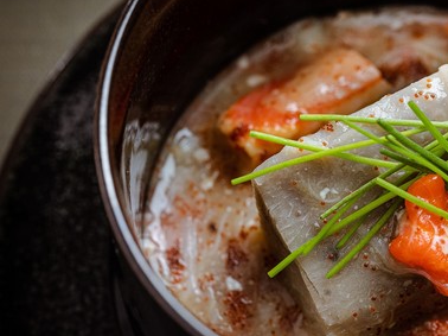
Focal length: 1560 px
The distance separating the point at x=321, y=312 and the orange crab meat at pixel x=302, y=97 is roughly 0.048 m.
From the camera's viewpoint, the farther of the point at x=321, y=312 and the point at x=302, y=39 is the point at x=302, y=39.
The segment joining the point at x=312, y=105 and the point at x=320, y=64 has a length of 0.011 m.
The orange crab meat at pixel x=302, y=97 lies at roughly 0.274 m from the camera.
The camera is separated from the point at x=320, y=64 by 0.280 m.
The range from the camera to the point at x=312, y=105 is 0.272 m.
